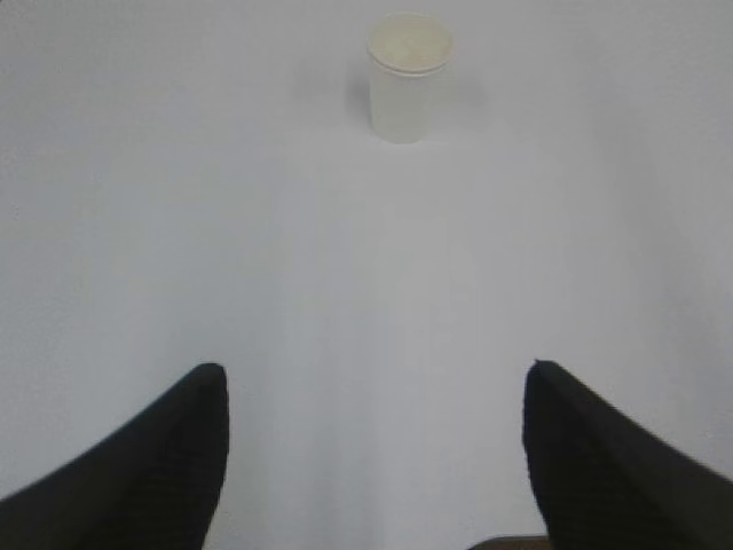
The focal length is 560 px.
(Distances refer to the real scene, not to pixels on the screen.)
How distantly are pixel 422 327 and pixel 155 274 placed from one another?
207 millimetres

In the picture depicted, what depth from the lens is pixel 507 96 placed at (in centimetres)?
58.1

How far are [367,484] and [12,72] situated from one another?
1.689 ft

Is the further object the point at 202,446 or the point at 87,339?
the point at 87,339

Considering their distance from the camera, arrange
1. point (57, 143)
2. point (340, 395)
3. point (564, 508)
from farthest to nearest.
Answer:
point (57, 143), point (340, 395), point (564, 508)

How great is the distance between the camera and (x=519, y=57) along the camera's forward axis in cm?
62.0

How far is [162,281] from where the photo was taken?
427 millimetres

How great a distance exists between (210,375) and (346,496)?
0.873 ft

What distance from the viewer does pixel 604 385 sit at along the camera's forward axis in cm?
39.7

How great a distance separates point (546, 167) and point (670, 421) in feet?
0.798

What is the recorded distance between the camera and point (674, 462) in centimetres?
8.0

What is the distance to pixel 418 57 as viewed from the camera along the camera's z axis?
0.474 m

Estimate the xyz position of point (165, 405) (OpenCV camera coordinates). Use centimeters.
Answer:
(-3.5, 2.6, 9.8)

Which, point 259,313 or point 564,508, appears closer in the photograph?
point 564,508

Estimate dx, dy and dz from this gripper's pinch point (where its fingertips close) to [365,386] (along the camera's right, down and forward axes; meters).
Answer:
(-0.003, 0.058, 0.268)

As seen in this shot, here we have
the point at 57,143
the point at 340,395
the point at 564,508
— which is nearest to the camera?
the point at 564,508

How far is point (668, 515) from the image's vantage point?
67 mm

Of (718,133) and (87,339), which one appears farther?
(718,133)

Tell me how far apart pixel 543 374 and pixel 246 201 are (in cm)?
40.1

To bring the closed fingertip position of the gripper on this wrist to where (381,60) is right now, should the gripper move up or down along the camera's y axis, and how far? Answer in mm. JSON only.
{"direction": "up", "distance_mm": 188}

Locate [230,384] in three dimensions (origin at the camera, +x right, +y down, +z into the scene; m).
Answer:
(-0.092, 0.087, 0.383)

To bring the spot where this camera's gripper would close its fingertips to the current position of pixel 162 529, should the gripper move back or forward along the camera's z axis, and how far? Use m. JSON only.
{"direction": "back", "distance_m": 0.033}

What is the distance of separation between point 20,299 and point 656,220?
514mm

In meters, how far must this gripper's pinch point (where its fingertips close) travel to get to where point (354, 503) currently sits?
0.253

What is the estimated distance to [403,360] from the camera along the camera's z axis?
404 mm

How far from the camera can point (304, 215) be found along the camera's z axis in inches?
18.78

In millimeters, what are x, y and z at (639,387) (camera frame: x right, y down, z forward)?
(192, 92, 399)
